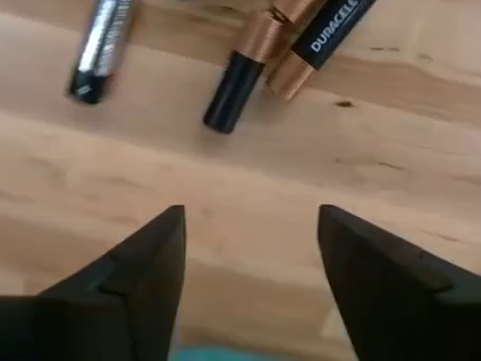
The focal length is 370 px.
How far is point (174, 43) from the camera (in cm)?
14.8
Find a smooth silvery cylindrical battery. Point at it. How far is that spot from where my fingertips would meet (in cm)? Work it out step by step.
Where the fingertips would meet: pixel (257, 219), depth ≈ 10.9 cm
Smooth silvery cylindrical battery: pixel (103, 43), depth ≈ 13.9 cm
Forward = object depth − fingertip depth = 13.9 − 10.9 = 3.0 cm
Right of the fingertips ≈ -5.6 cm
Down from the fingertips ≈ -6.1 cm
Distance = √(forward² + right² + down²) = √(3.0² + (-5.6)² + (-6.1)²) = 8.8 cm
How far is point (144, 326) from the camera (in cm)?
6.7
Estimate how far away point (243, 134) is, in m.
0.162
